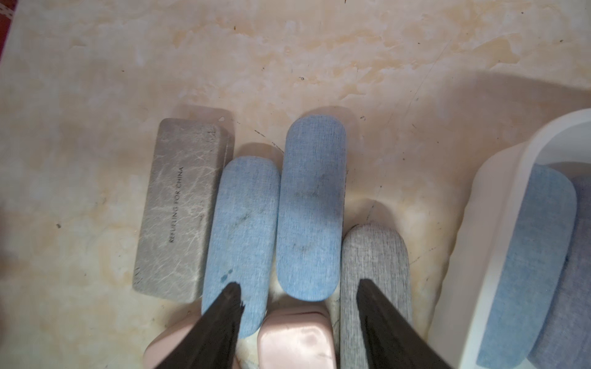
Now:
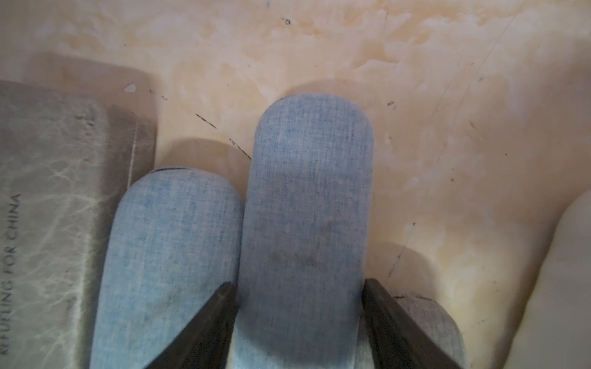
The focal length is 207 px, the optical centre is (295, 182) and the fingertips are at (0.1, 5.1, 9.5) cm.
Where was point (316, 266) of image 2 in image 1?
[317, 196]
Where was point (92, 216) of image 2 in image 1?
[212, 176]
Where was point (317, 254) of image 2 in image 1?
[317, 190]
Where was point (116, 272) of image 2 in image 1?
[223, 202]
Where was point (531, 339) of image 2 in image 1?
[455, 252]
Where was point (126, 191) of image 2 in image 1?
[225, 166]
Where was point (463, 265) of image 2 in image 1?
[415, 211]
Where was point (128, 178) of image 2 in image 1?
[224, 161]
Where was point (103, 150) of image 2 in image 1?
[218, 146]
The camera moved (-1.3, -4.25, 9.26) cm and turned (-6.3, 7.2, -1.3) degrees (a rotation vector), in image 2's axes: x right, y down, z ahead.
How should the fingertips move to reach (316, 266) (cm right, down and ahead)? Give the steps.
Same point in image 1: (317, 196)
Lens distortion: small
Without the rotation = (317, 196) rotated by (6.3, -7.2, 1.3) degrees = (291, 173)
Disparity in y = 173 - 266 = -93 px
Pixels from centre = 173 - 182 = -9 px
Depth = (focal length * move down - pixels from centre * move ahead) / disparity = (207 * (-4.25) - (-9) * 9.26) / (-93) = (-879.75 - (-83.34)) / (-93) = -796.41 / (-93) = 8.6 cm
Right of the camera: about 0.9 cm
Down from the camera: about 3.3 cm
From the fingertips = (right, down, depth) - fingertips = (0.9, 3.3, 8.6) - (0.1, 5.1, 9.5) = (0.8, -1.8, -0.9) cm
Would closing now pinch that exact spot? no
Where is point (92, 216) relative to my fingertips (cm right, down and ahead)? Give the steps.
Same point in image 1: (212, 176)
Lens distortion: small
Without the rotation = (212, 176) rotated by (6.3, -7.2, 1.3) degrees = (179, 150)
Disparity in x = 179 - 92 = 87 px
Pixels from centre = 179 - 295 = -116 px
Depth = (focal length * move right - pixels from centre * move ahead) / disparity = (207 * (-1.3) - (-116) * 9.26) / 87 = (-269.1 - (-1074.16)) / 87 = 805.06 / 87 = 9.3 cm
Right of the camera = (x - centre x) * depth / focal length = (92 - 295) * 9.3 / 207 = -9.1 cm
Down from the camera = (y - centre y) * depth / focal length = (216 - 182) * 9.3 / 207 = 1.5 cm
From the fingertips = (right, down, depth) - fingertips = (-9.1, 1.5, 9.3) - (0.1, 5.1, 9.5) = (-9.2, -3.6, -0.2) cm
Would closing now pinch that exact spot? no
